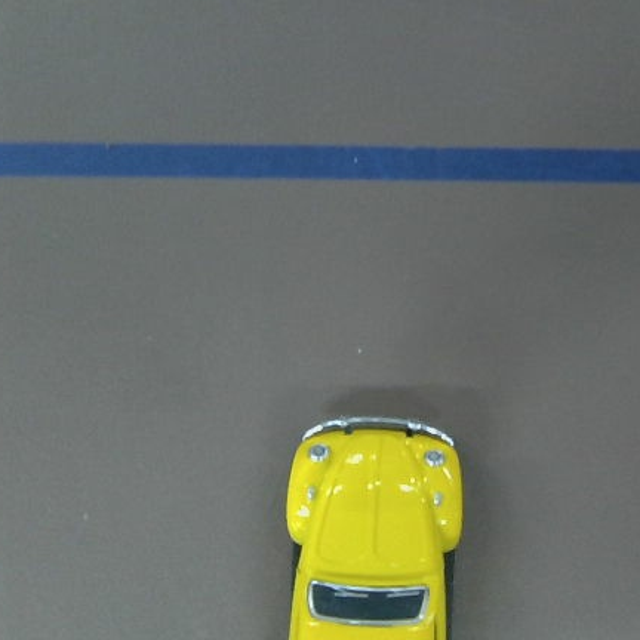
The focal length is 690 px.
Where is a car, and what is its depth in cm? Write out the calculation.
Position in the image: (374, 488)
Edges: (288, 528), (461, 528)
Span in the image = 461 - 288 = 173 px
True span ≈ 4.7 cm
Distance = focal length * true span / span in the image = 690 * 4.7 / 173 = 18.7 cm
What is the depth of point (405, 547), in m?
0.18
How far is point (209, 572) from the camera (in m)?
0.20
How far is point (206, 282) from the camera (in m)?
0.20
